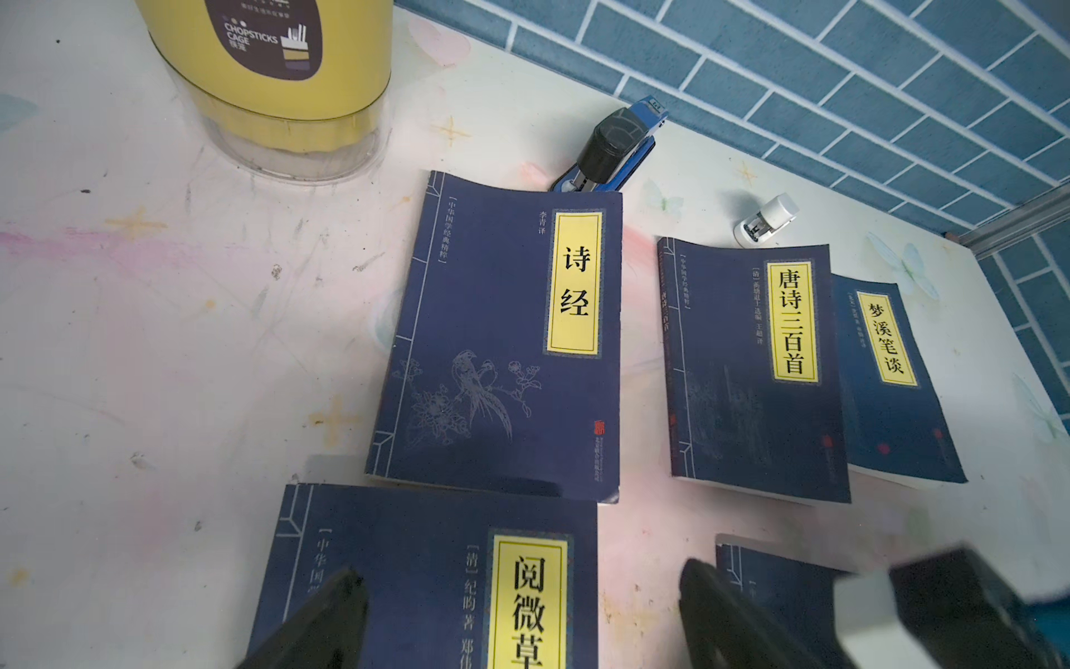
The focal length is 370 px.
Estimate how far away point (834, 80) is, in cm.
37.9
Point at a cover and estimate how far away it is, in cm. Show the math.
Location: (499, 410)
Edge pixels: (398, 324), (619, 349)
Span in pixels = √((619 - 398)² + (349 - 324)²) = 222 px
Real span ≈ 12.4 cm
Depth = focal length × real span / span in pixels = 370 × 12.4 / 222 = 20.7 cm
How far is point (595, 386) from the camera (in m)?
0.21
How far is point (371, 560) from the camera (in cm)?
15.4
